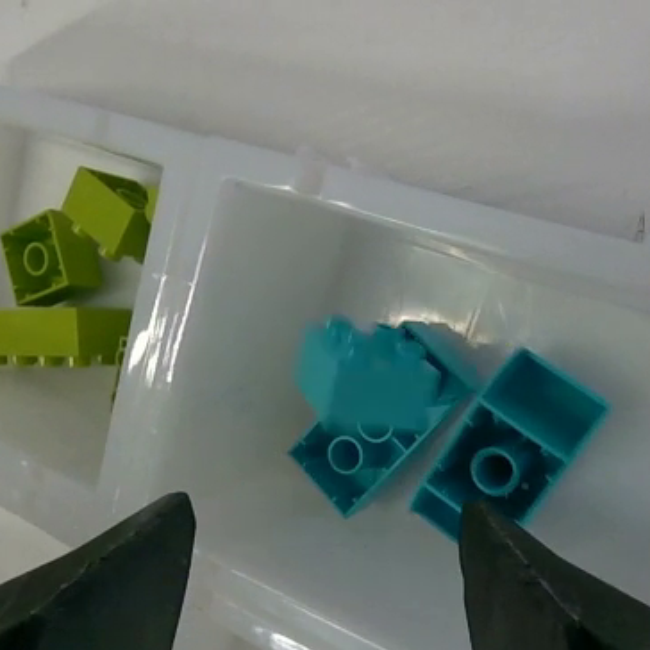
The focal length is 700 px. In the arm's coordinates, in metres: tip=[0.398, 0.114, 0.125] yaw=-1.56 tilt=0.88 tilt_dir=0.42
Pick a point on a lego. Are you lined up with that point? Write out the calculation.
Lego: pixel (109, 206)
Where the gripper would land if lowered straight down: (424, 469)
Gap right in the picture ≈ -0.125 m
Gap up in the picture ≈ 0.088 m
Picture right, in the arm's axes = (cos(yaw), sin(yaw)) = (cos(-1.56), sin(-1.56)) = (0.011, -1.000)
Picture up, in the arm's axes = (-sin(yaw), cos(yaw)) = (1.000, 0.011)
Move = gap right × picture right + gap up × picture up = -0.125 × (0.011, -1.000) + 0.088 × (1.000, 0.011) = (0.087, 0.126) m
Target = tip + move = (0.398, 0.114) + (0.087, 0.126) = (0.485, 0.240) m
Length of the move = √(0.087² + 0.126²) = 0.153 m
Lined up (within 0.02 m)? 0.153 ≥ 0.02, so no
